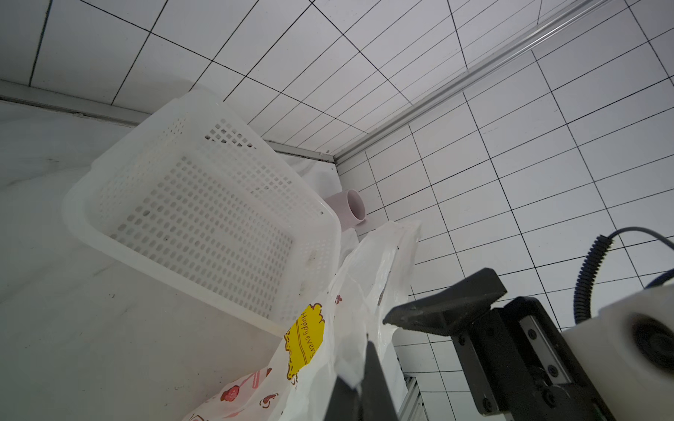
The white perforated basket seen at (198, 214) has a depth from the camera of 43.0 centimetres.
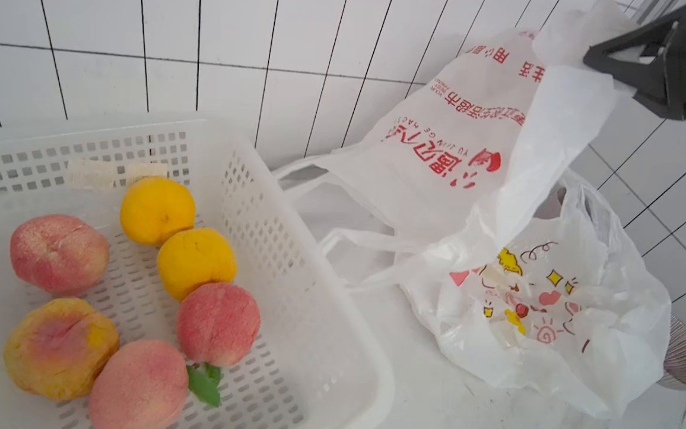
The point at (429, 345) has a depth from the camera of 46.6 centimetres.
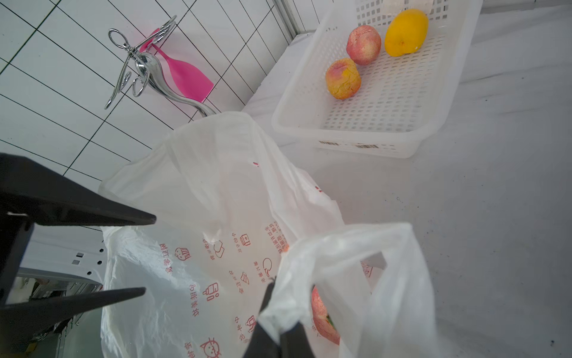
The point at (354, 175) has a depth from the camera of 36.6 centimetres.
